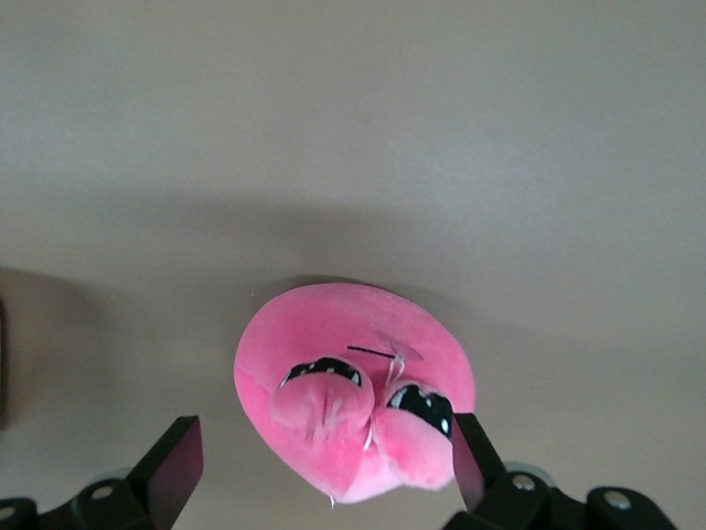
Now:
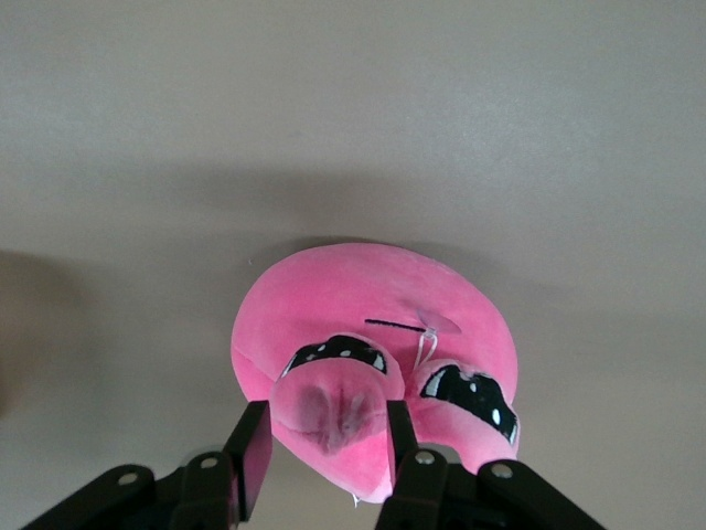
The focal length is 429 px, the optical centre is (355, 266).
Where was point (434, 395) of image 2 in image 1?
[397, 406]
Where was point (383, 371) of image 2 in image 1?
[358, 385]
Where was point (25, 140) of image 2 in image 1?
[67, 180]
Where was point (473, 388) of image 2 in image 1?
[429, 403]
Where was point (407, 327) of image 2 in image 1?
[381, 354]
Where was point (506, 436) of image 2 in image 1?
[451, 441]
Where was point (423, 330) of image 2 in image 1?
[393, 357]
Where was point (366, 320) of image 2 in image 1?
[348, 347]
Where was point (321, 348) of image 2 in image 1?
[311, 366]
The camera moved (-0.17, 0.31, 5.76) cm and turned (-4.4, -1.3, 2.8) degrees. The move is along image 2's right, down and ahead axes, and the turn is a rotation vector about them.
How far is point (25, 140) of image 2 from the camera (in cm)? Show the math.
Match in image 1: (67, 180)
Lens distortion: small
With the camera's turn undone = (67, 180) rotated by (4.4, 1.3, -2.8) degrees = (71, 161)
Disparity in x = 71 - 25 = 46 px
Pixels from centre = 71 - 355 = -284 px
Depth = (focal length · move right - pixels from centre · move ahead) / disparity = (429 · (-0.17) - (-284) · 5.76) / 46 = (-72.93 - (-1635.84)) / 46 = 1562.91 / 46 = 34.0 cm
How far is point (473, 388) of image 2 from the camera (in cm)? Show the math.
Match in image 1: (429, 403)
Lens distortion: small
With the camera's turn undone = (429, 403) rotated by (4.4, 1.3, -2.8) degrees = (443, 364)
Disparity in x = 443 - 473 = -30 px
Pixels from centre = 443 - 355 = 88 px
Depth = (focal length · move right - pixels from centre · move ahead) / disparity = (429 · (-0.17) - 88 · 5.76) / (-30) = (-72.93 - 506.88) / (-30) = -579.81 / (-30) = 19.3 cm
